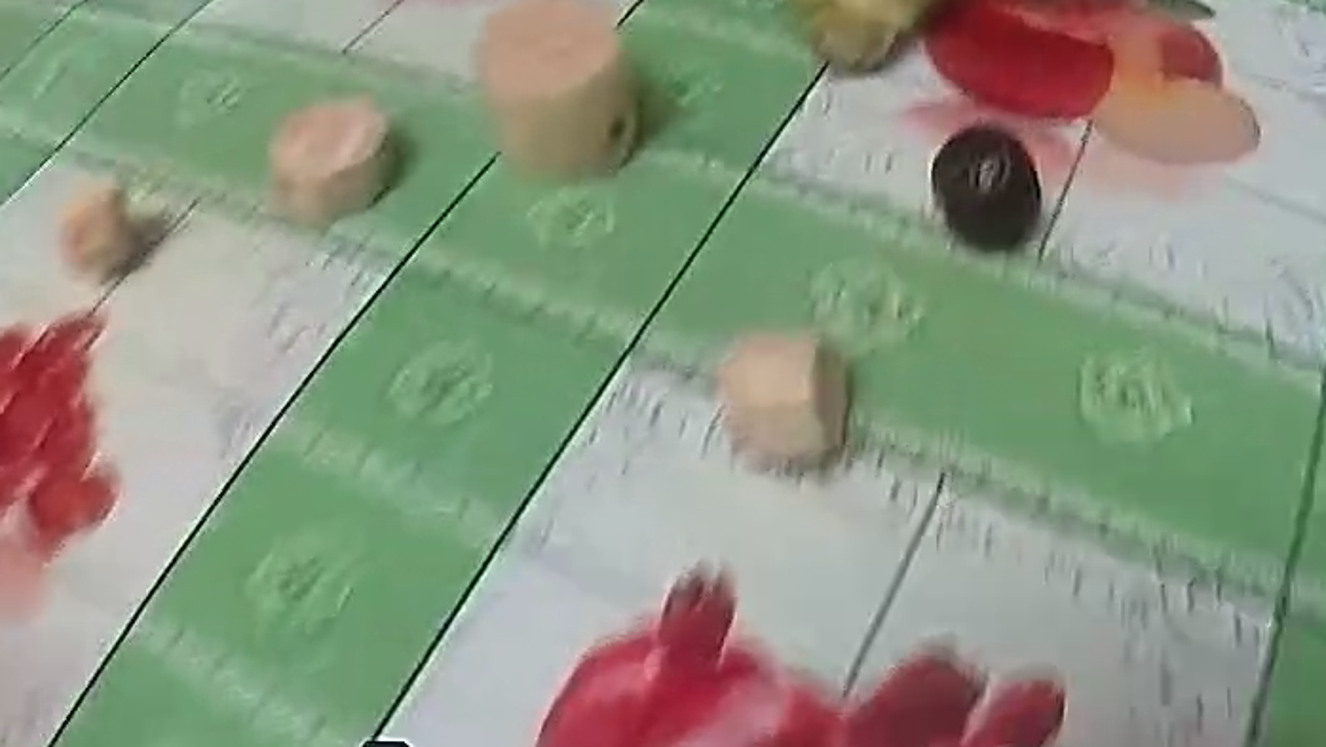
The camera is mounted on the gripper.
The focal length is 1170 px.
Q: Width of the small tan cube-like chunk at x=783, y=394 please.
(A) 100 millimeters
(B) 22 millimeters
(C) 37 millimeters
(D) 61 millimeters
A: B
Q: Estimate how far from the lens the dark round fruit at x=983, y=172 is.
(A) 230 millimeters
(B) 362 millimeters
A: A
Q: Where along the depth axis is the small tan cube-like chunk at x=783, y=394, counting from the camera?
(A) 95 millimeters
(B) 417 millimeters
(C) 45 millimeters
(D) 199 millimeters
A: D
